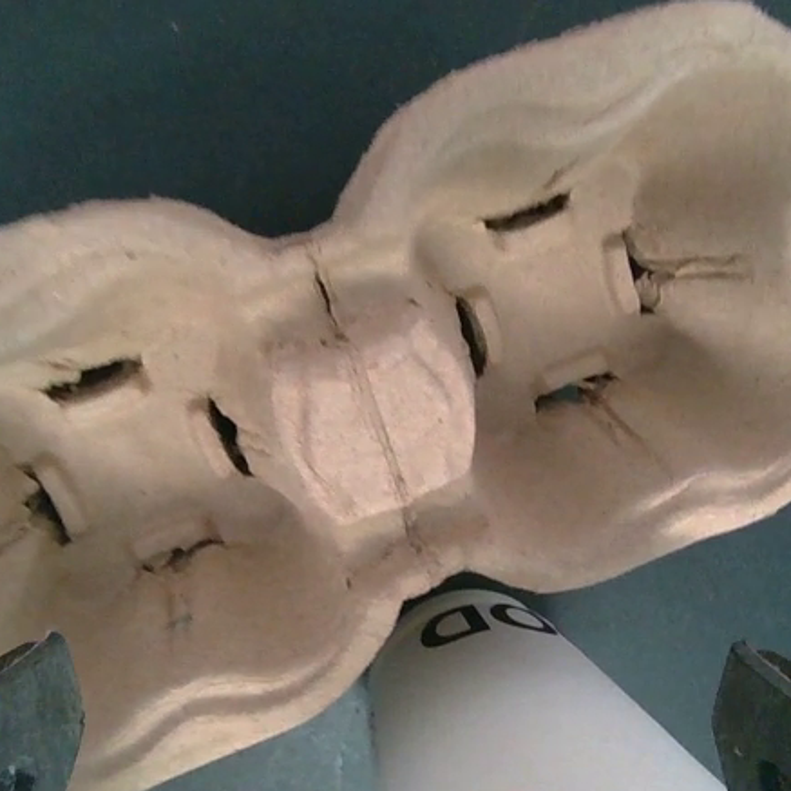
the carrier located at 357,399 above/below tool axis (wrist cam):
0.02m up
tool tip to the carrier located at 357,399 along axis:
0.04m
